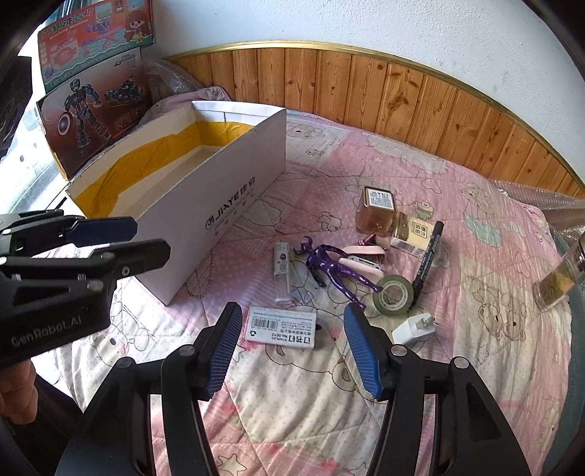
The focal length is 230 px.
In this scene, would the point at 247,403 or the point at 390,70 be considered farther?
the point at 390,70

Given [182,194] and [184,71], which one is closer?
[182,194]

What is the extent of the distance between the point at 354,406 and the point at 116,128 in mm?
991

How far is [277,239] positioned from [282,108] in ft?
0.678

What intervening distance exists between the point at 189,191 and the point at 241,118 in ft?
0.707

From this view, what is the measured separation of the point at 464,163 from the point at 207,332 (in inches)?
27.00

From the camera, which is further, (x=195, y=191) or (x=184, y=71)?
(x=184, y=71)

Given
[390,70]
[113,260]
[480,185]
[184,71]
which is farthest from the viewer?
[184,71]

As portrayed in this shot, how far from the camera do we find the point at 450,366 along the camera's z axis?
0.062m

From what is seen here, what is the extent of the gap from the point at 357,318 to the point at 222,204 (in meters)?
0.242

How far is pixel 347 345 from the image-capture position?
8.80 inches

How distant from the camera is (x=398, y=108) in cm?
45.0

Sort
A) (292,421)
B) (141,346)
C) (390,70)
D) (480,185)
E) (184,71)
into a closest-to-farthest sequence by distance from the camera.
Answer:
(292,421), (141,346), (390,70), (480,185), (184,71)

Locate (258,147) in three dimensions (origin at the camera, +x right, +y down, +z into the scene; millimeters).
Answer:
(-49, -146, 301)

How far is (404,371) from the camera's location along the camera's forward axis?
63 mm

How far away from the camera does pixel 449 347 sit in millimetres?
211

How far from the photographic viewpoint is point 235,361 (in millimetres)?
212

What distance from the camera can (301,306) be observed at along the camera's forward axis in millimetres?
252

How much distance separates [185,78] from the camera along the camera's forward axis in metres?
0.562

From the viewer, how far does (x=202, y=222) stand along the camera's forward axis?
26.2 centimetres

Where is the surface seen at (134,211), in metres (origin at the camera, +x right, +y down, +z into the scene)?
(-0.299, -0.069, 0.347)

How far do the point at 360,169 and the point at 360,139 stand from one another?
145 mm

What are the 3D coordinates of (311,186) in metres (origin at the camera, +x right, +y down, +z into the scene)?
(0.034, -0.106, 0.376)
